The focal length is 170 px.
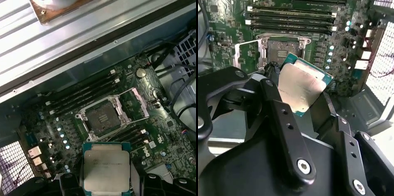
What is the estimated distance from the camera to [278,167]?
2.62 inches

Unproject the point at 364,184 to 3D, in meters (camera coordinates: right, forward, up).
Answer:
(0.030, 0.075, -0.038)

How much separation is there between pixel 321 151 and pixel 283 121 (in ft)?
0.09

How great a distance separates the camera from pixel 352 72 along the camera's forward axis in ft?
1.15

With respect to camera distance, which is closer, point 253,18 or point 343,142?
point 343,142

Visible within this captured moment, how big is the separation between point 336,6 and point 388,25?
3.46 inches

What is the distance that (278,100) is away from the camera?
101mm

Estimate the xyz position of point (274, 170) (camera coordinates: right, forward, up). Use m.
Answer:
(-0.009, 0.064, -0.029)

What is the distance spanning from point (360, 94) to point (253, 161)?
0.29 metres

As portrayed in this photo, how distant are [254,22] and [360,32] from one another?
19.0 centimetres

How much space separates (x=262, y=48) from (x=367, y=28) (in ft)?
0.63

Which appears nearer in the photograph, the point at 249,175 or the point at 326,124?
the point at 249,175

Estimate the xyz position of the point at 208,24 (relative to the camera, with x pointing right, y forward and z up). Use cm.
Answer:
(-15.0, 27.2, 12.6)

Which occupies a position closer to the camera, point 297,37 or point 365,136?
point 365,136

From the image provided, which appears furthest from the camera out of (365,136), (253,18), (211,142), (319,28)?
(319,28)

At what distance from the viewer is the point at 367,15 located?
0.29 metres

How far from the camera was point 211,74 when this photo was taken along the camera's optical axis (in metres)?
0.09

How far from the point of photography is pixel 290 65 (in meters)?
0.14

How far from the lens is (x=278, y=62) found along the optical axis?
1.080 feet

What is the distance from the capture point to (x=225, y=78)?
0.09 m

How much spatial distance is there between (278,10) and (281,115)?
0.822 ft

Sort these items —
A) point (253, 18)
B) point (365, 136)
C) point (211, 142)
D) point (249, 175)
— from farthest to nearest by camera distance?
point (253, 18) > point (211, 142) > point (365, 136) > point (249, 175)

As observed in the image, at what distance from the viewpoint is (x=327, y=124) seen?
0.13m
